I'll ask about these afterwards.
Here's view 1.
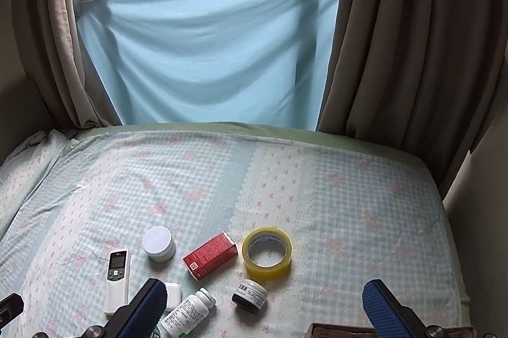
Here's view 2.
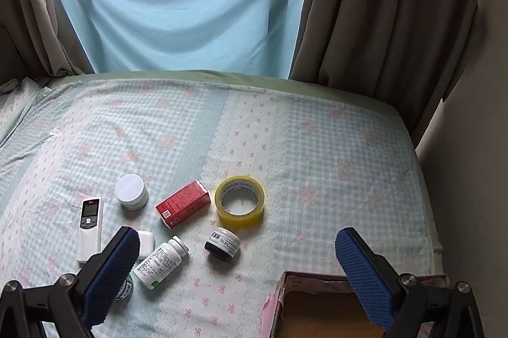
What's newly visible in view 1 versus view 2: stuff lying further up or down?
up
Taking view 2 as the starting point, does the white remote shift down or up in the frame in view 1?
down
